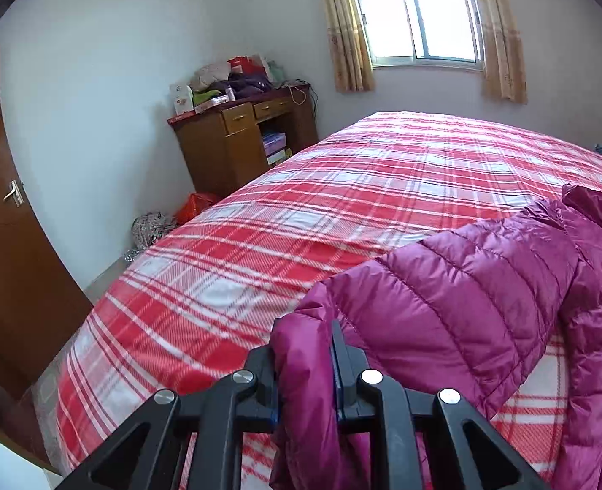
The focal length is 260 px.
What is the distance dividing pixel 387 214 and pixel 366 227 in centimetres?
4.8

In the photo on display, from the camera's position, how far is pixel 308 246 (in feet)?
1.060

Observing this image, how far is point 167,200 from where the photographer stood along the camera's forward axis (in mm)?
1805

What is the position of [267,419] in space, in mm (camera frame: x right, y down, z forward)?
(-9, 48, 60)

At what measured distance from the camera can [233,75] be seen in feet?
5.688

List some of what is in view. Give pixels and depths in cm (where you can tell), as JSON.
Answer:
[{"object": "brown door", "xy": [1, 239]}, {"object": "wooden desk", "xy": [242, 142], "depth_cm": 161.7}]

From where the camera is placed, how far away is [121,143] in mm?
1363

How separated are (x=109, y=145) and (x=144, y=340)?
67.79 inches

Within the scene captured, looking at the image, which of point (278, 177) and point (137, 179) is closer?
point (278, 177)

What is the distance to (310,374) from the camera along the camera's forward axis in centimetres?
7.4

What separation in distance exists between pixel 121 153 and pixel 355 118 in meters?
1.915

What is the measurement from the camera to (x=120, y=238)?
151.1 cm

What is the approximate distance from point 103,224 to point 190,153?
32.51 inches

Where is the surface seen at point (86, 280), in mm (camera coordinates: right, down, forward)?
(-1462, 217, 1308)

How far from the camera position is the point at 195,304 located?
263 mm

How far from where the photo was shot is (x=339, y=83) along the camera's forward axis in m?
1.902

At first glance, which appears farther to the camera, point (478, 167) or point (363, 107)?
point (363, 107)

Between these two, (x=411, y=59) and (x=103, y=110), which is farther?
(x=411, y=59)
